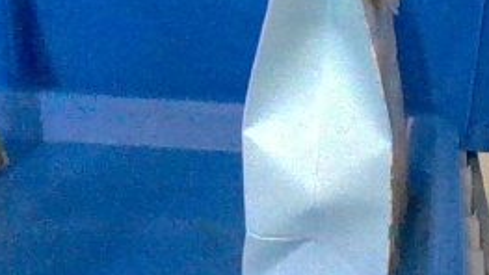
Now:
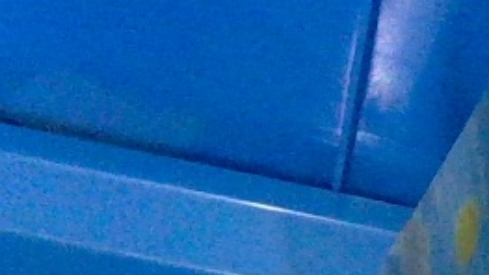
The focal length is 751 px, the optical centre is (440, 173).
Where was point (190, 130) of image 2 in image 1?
[227, 66]
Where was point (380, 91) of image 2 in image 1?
hidden
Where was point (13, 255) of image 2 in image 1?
[127, 147]
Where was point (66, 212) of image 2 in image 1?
[158, 120]
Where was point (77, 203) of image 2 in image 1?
[164, 113]
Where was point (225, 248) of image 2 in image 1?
hidden
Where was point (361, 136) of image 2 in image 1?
hidden
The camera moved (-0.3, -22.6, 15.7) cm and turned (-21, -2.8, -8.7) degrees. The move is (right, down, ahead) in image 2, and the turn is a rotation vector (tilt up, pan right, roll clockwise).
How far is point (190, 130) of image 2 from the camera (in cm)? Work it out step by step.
Same point in image 1: (227, 66)
Lens distortion: small
Corrected for the turn = (227, 66) rotated by (21, 2.8, 8.7) degrees = (283, -275)
Parallax in y = -275 − 130 = -405 px
Pixels from centre = -275 − 173 = -448 px
Depth = (focal length × move down − pixels from centre × move ahead) ÷ parallax = (751 × (-22.6) − (-448) × 15.7) ÷ (-405) = (-16972.6 − (-7033.6)) ÷ (-405) = -9939 ÷ (-405) = 24.5 cm
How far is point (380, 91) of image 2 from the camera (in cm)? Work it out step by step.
Same point in image 1: hidden, so can't triangulate
Depth ≈ 22.6 cm
